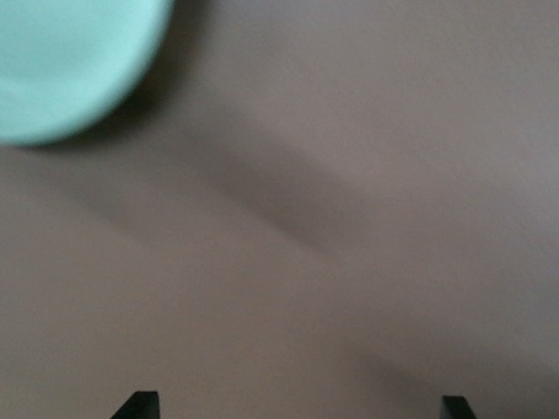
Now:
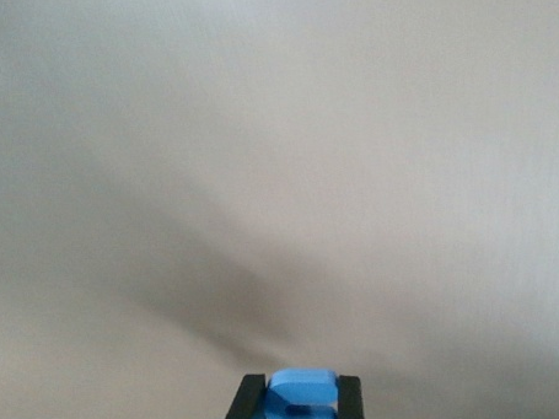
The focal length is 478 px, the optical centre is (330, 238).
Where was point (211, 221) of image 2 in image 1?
[372, 284]
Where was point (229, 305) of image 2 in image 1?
[380, 342]
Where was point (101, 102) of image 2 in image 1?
[298, 200]
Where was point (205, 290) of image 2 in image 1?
[364, 331]
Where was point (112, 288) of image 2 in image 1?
[296, 326]
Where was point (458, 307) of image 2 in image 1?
[555, 353]
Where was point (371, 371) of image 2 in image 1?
[483, 394]
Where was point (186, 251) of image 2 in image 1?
[352, 304]
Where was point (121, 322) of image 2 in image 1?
[301, 350]
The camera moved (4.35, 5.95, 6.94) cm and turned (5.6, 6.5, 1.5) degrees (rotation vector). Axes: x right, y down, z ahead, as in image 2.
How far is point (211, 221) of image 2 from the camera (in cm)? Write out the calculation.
In image 1: (372, 284)
Lens distortion: small
With the camera's turn undone = (372, 284) rotated by (-5.6, -6.5, -1.5) degrees = (320, 331)
Shift in y = 331 - 221 = 110 px
Pixels from centre = 331 - 238 = 93 px
Depth = (focal length · move down - pixels from centre · move ahead) / shift = (478 · 5.95 - 93 · 6.94) / 110 = (2844.1 - 645.42) / 110 = 2198.68 / 110 = 20.0 cm
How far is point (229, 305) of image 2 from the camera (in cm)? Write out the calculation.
In image 1: (380, 342)
Lens distortion: small
With the camera's turn undone = (380, 342) rotated by (-5.6, -6.5, -1.5) degrees = (330, 391)
Shift in x = 330 - 229 = 101 px
Pixels from centre = 330 - 330 = 0 px
Depth = (focal length · move right - pixels from centre · move ahead) / shift = (478 · 4.35 - 0 · 6.94) / 101 = (2079.3 - 0) / 101 = 2079.3 / 101 = 20.6 cm
